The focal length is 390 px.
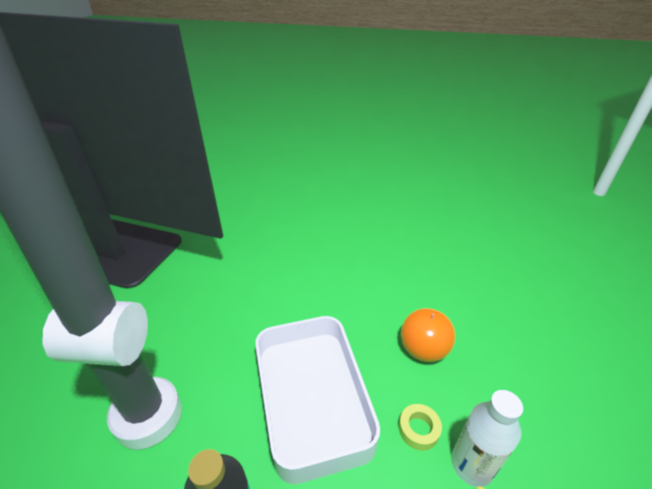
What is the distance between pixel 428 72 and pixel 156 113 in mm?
1593

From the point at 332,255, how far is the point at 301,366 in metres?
0.271

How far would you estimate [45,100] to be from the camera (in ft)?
2.014

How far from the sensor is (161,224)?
70.8 centimetres

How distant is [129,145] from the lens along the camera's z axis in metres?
0.615

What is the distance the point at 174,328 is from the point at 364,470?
38.0 centimetres

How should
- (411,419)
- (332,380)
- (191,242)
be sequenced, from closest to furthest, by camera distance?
(411,419), (332,380), (191,242)

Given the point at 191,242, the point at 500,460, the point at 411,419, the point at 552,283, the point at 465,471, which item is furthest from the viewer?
the point at 191,242

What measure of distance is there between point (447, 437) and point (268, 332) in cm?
29.2

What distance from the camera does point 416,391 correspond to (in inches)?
22.37

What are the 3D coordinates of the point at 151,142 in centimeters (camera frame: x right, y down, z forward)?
(-26.9, -15.8, 59.6)

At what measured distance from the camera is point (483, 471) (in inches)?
17.43

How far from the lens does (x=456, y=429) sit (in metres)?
0.525

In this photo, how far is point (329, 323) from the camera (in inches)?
24.61

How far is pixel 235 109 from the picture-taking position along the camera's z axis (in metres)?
1.460

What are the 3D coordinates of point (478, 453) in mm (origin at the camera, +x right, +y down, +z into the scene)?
(169, 231, 427)

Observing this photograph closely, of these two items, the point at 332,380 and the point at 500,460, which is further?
the point at 332,380

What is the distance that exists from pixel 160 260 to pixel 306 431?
0.459 metres

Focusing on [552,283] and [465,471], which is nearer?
[465,471]

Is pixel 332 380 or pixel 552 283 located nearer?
pixel 332 380

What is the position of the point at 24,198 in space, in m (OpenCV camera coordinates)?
(-0.234, -0.036, 0.299)

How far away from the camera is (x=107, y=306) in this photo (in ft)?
1.276

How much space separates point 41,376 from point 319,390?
0.423 metres
